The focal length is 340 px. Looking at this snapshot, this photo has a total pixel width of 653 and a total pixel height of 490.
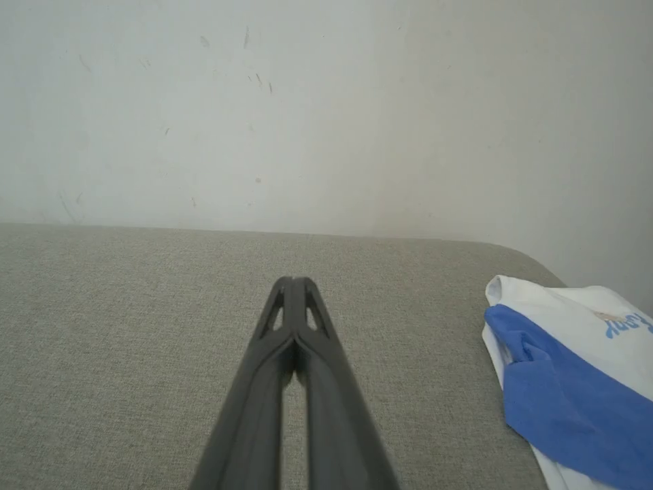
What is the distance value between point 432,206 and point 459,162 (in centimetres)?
8.5

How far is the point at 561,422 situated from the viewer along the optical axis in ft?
0.77

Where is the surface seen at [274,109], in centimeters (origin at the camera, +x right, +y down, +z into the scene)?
(-8.3, -21.4, 52.1)

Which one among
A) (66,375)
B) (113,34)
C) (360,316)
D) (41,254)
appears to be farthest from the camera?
(113,34)

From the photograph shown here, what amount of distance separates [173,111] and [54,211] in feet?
1.08

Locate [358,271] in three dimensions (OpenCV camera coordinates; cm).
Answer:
(3.7, 3.1, 40.2)

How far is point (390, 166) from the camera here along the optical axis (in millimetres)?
575

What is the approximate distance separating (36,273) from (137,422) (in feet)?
0.81

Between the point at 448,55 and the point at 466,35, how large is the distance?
3.3 cm

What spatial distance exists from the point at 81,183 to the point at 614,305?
77.5 centimetres

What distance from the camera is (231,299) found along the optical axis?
0.32 m

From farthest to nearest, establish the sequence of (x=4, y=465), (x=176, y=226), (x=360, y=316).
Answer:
(x=176, y=226) → (x=360, y=316) → (x=4, y=465)

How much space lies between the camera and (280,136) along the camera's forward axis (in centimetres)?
54.3

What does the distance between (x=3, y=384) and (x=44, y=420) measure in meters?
0.05

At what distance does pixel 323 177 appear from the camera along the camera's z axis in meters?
0.58

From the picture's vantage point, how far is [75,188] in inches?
22.70

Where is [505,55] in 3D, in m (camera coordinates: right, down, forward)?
(0.257, -0.274, 0.496)

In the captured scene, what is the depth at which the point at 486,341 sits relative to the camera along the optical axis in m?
0.31

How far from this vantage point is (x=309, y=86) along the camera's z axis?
1.663 feet

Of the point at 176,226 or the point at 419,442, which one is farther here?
the point at 176,226

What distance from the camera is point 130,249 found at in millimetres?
399

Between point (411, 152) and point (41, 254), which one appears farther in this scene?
point (411, 152)
